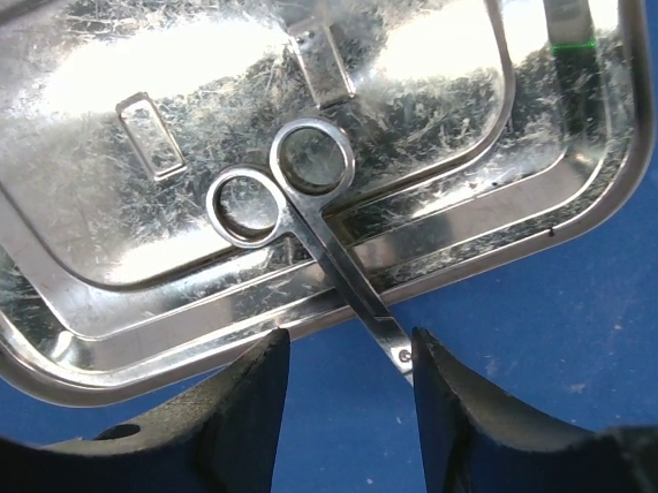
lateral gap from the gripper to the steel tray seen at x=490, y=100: right by 4.5 cm
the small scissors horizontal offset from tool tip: left by 1.7 cm
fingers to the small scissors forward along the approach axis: 3.6 cm
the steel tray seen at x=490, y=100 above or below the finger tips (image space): above
